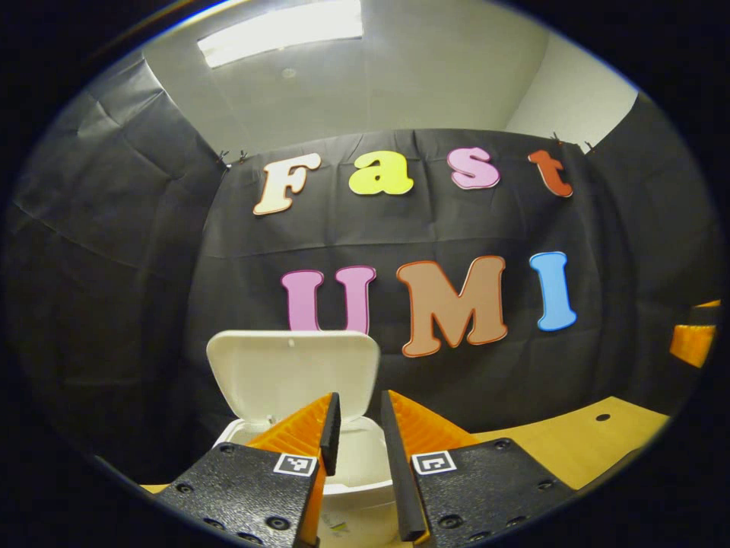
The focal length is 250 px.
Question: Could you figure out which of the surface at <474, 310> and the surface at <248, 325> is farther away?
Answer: the surface at <248, 325>

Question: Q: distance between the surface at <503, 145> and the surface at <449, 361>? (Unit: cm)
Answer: ~88.1 cm

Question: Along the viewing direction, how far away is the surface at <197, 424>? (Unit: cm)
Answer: 59.8 cm.

